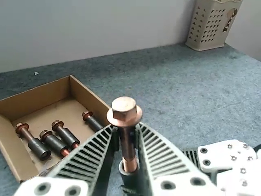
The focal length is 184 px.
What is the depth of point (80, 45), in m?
0.480
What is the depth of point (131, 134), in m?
0.114
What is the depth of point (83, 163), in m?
0.090
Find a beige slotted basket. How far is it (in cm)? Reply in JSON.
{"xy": [209, 25], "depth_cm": 56.0}
